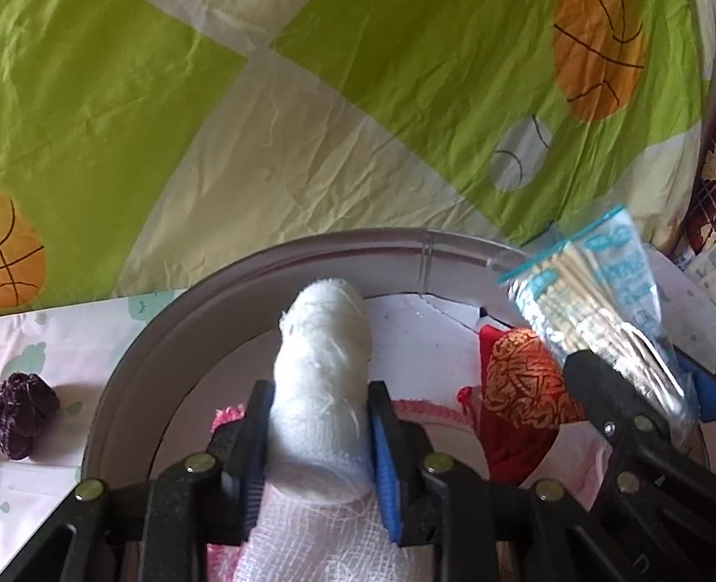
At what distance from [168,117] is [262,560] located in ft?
0.759

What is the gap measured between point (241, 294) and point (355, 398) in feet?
0.405

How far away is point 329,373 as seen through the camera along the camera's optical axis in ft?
0.354

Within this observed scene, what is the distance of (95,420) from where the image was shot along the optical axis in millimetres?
108

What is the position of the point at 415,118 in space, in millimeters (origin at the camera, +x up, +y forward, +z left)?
(128, 255, -45)

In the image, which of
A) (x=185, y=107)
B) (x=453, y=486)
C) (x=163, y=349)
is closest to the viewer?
(x=453, y=486)

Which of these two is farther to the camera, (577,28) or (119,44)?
(577,28)

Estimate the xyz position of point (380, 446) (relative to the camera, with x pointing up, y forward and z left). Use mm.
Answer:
(-40, 91, -6)

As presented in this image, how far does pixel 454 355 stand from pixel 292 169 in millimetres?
169

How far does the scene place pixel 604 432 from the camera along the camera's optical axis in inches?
3.99

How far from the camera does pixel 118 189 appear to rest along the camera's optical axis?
210 millimetres

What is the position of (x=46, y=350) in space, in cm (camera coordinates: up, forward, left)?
(-4.6, 21.6, 24.4)

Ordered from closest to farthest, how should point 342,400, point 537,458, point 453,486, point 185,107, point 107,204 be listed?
1. point 453,486
2. point 342,400
3. point 537,458
4. point 185,107
5. point 107,204

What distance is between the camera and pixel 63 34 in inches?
4.75

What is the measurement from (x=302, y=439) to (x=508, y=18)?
307 millimetres

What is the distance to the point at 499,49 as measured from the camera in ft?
0.750

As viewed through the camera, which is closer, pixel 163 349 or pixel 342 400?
pixel 342 400

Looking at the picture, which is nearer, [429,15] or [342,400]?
[342,400]

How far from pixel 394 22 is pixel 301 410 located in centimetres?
23.9

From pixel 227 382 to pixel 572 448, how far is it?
0.187 m

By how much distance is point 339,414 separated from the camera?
97 millimetres

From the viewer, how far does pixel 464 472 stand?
7.7 cm

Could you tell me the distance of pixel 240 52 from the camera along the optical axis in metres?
0.179
